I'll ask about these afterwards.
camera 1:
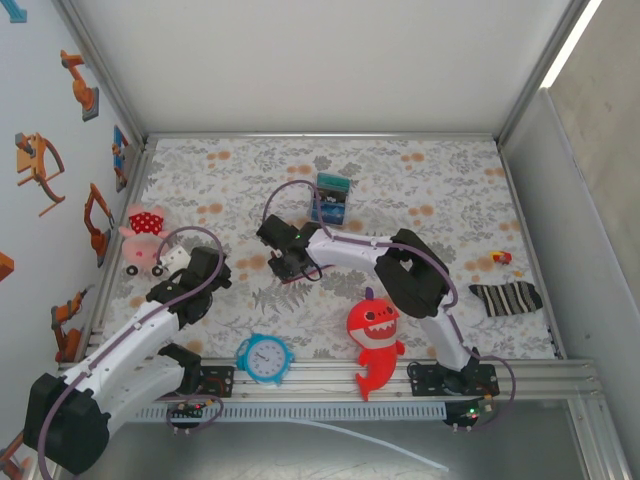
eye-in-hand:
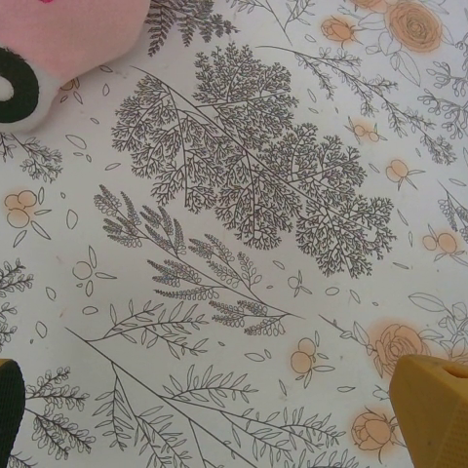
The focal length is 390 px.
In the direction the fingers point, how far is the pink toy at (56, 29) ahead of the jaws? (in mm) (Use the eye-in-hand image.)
93
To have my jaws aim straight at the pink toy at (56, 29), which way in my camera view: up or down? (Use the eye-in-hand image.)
up
